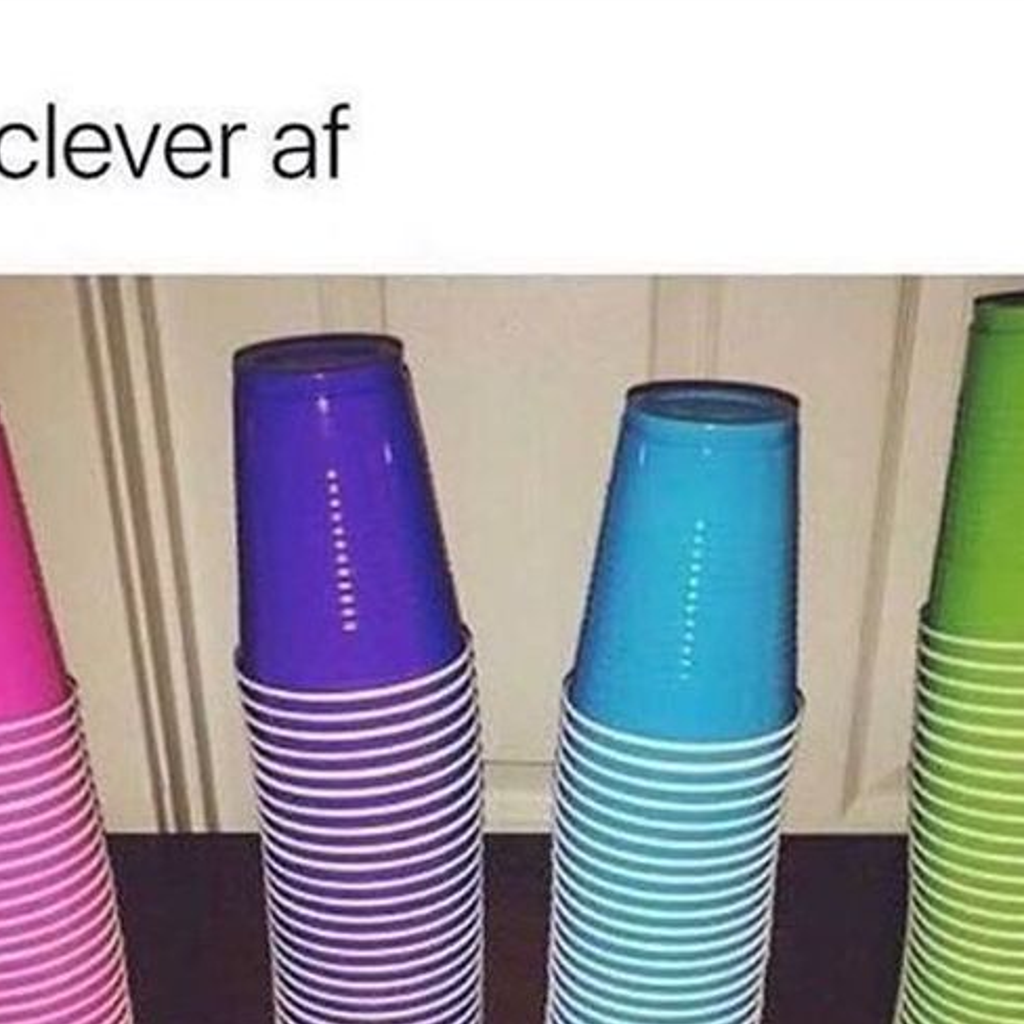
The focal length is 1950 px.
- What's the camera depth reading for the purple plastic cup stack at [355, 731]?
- 0.68m
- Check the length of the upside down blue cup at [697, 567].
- 0.12m
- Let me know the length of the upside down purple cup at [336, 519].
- 0.12m
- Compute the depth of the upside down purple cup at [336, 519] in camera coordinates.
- 0.66m
